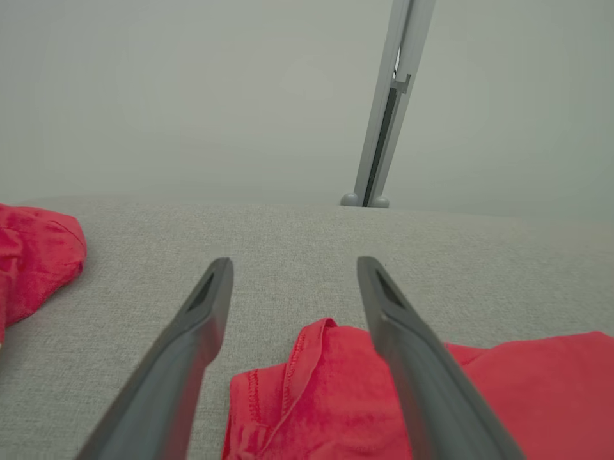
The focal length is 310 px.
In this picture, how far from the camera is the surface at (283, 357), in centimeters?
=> 20.4
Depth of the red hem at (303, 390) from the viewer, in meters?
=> 0.166
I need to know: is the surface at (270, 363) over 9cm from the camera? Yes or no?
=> Yes
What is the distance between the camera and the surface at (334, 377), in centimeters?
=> 17.7
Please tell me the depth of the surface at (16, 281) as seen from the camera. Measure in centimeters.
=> 21.0
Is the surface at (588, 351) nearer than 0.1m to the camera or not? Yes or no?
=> No
